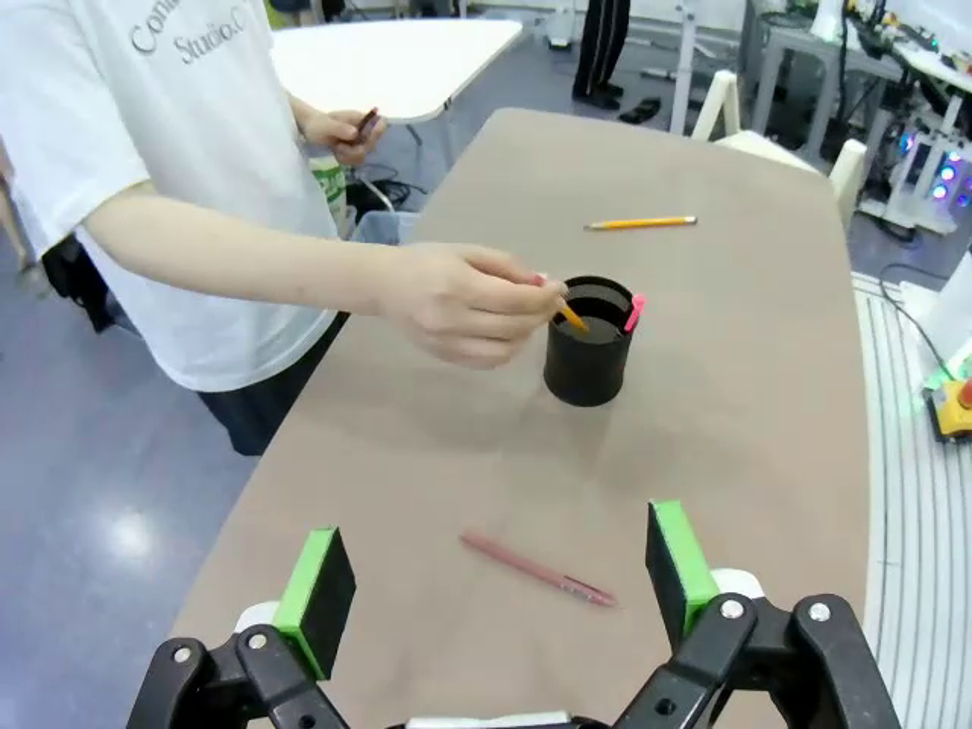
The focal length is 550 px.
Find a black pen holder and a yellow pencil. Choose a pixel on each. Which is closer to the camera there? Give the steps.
Black pen holder: pixel (590, 347), depth ~ 46.6 cm
Yellow pencil: pixel (640, 224), depth ~ 69.5 cm
Comparison: 46.6 < 69.5
Closer: black pen holder
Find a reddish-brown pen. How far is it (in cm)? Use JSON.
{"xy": [539, 570], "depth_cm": 44.2}
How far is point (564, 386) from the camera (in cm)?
52.9
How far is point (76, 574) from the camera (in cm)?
137.0
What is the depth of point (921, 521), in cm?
55.4
